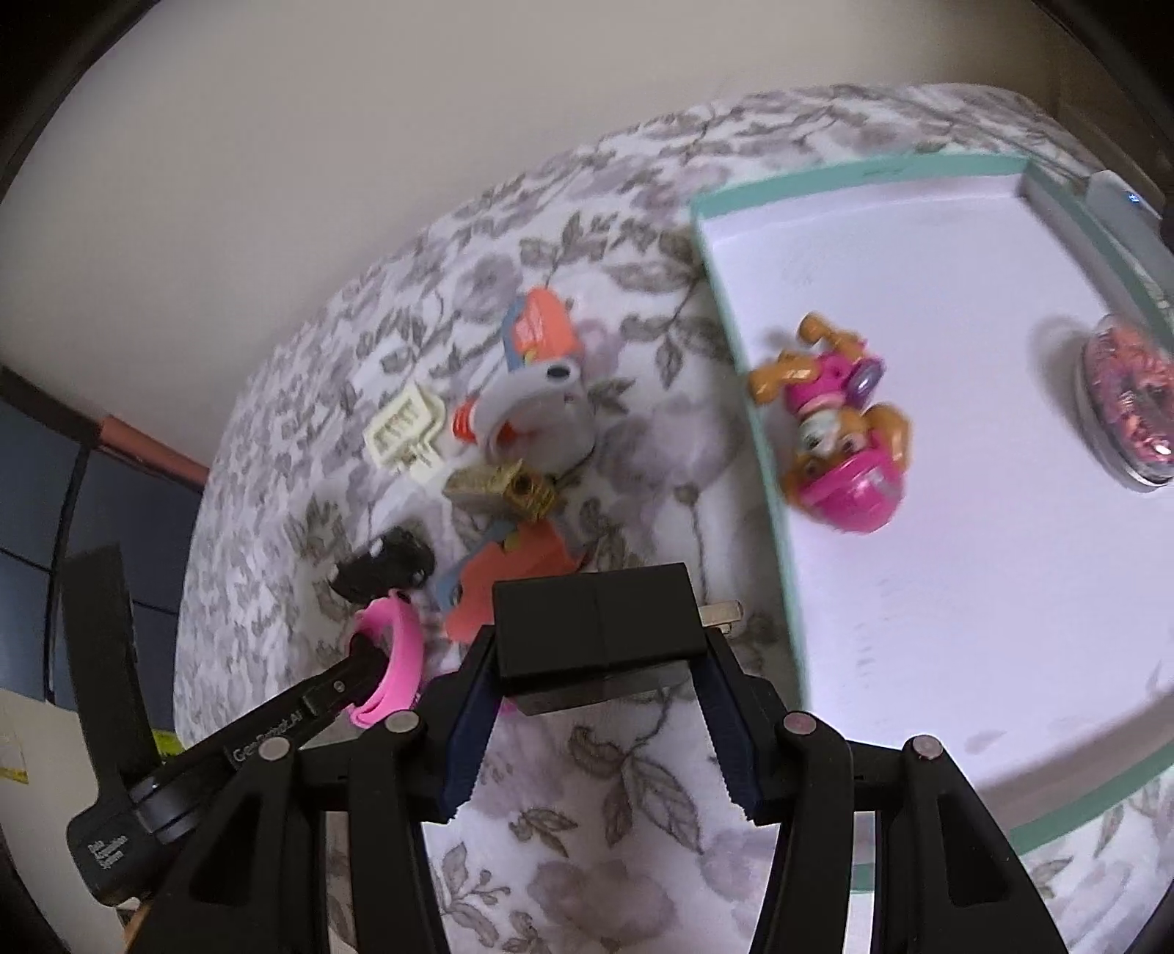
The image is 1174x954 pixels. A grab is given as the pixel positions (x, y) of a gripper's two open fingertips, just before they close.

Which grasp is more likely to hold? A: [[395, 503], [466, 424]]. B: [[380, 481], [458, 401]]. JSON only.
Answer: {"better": "B", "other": "slips"}

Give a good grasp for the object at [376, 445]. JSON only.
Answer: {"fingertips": [[389, 492], [448, 385]]}

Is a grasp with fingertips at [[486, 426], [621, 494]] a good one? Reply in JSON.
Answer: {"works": true}

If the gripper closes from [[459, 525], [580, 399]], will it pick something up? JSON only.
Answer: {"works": false, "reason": "finger_hits_object"}

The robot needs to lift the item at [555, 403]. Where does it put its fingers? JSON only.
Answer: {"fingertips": [[546, 545], [595, 369]]}

